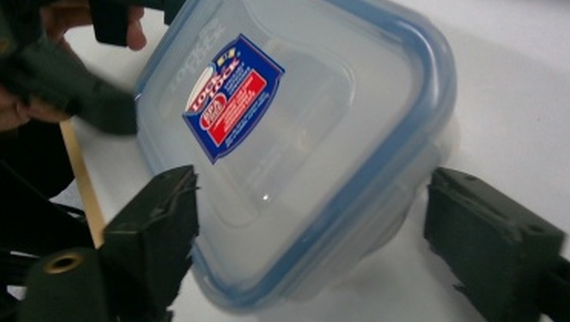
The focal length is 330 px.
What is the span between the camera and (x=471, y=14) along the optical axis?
0.462ft

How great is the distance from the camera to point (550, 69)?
0.117m

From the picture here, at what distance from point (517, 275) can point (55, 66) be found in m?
0.143

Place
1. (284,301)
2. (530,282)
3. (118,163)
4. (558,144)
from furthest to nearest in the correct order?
1. (118,163)
2. (284,301)
3. (558,144)
4. (530,282)

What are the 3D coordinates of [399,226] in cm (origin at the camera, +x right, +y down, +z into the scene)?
(3.5, 2.0, 10.3)

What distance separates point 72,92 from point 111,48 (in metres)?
0.219

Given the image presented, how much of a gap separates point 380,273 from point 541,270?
0.202 feet

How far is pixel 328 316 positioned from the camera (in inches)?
4.80

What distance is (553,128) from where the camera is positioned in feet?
0.361

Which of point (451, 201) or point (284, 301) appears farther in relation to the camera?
point (284, 301)

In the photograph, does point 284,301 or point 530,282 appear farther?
point 284,301

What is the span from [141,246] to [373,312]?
87 mm

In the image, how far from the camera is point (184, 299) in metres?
0.156

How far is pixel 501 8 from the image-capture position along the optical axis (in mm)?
135

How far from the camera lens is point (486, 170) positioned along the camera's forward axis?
11.5cm

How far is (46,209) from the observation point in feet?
1.394

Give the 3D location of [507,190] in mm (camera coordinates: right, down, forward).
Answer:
(74, 10, 110)
